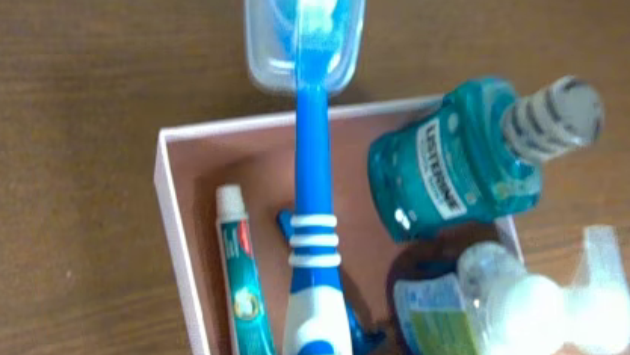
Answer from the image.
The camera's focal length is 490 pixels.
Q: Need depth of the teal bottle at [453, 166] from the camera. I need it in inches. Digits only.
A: 10.8
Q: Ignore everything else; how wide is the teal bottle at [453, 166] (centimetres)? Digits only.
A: 7.4
